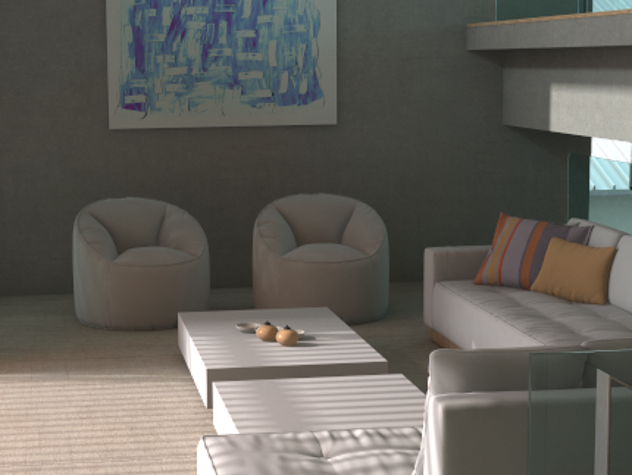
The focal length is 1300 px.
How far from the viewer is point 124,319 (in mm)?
8298

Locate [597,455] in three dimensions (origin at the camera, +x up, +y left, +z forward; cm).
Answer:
(-53, -68, 323)

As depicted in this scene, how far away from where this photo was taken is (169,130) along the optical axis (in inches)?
380

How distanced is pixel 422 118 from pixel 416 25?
70cm

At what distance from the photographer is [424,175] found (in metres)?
10.1

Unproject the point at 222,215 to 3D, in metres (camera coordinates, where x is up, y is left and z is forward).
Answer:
(0.17, 0.71, 9.82)

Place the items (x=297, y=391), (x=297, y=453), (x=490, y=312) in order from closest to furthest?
(x=297, y=453) < (x=297, y=391) < (x=490, y=312)

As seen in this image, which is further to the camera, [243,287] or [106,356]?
[243,287]

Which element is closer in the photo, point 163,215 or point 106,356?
point 106,356

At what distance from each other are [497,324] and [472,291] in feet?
2.38

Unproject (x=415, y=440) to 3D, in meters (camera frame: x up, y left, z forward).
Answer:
(-0.71, -0.34, 4.60)

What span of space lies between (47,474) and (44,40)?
4728 mm

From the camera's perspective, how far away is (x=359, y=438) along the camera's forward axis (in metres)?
4.60

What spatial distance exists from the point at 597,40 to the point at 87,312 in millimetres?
3591

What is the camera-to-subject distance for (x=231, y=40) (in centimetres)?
963

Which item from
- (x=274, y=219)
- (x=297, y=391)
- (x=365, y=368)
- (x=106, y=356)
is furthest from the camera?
(x=274, y=219)

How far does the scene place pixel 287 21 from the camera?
9.69m

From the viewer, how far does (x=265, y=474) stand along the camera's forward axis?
419 centimetres

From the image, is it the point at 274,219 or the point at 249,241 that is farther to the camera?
the point at 249,241

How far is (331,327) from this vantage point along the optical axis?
7.25 m

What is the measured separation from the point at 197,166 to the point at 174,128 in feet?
1.11

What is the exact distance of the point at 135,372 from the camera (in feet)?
23.7

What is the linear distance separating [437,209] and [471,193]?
29 centimetres
